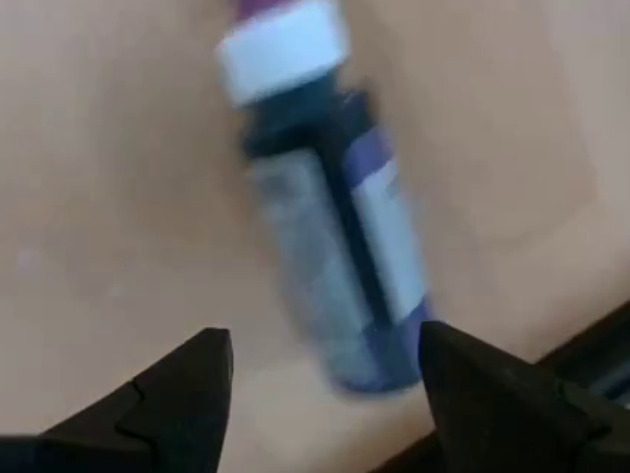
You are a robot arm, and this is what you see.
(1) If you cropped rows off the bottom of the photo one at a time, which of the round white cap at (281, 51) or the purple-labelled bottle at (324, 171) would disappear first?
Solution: the purple-labelled bottle
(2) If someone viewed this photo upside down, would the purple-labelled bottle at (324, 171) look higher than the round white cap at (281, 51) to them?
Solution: yes
